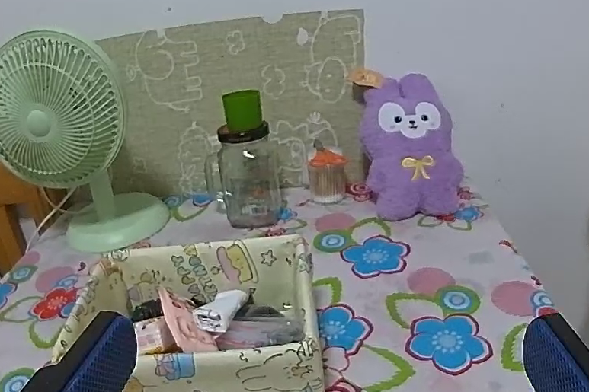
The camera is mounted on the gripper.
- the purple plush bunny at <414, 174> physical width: 121 millimeters
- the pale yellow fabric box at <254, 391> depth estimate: 299 millimeters
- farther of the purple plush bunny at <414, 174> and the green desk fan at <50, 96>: The purple plush bunny
